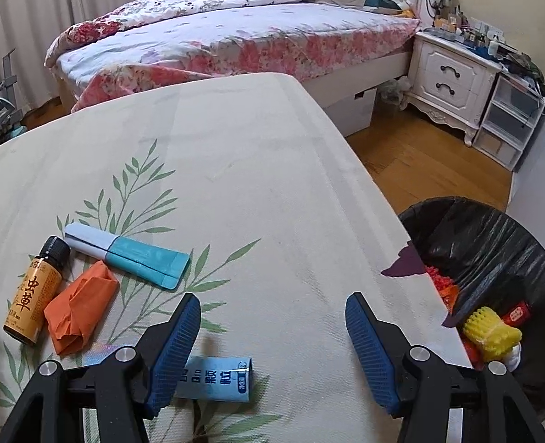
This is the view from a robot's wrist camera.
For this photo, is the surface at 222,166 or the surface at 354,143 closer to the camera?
surface at 222,166
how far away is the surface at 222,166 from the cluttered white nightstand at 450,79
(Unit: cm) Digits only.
167.9
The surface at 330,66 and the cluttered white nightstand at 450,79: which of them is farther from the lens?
cluttered white nightstand at 450,79
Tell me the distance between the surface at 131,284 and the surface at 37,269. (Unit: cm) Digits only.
6.4
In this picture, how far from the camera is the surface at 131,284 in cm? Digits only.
14.5
